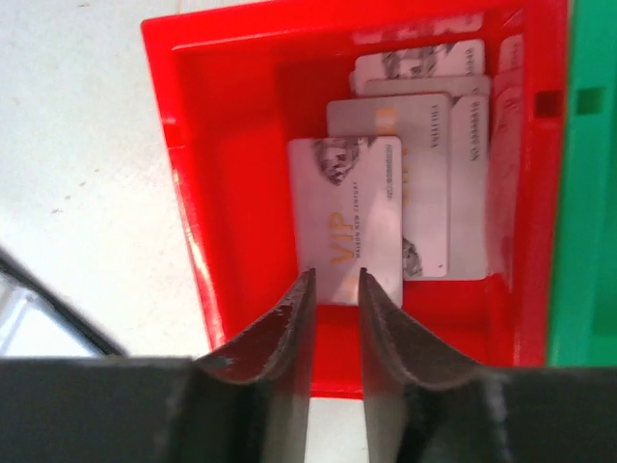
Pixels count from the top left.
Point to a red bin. (218, 192)
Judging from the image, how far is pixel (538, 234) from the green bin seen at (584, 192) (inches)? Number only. 0.7
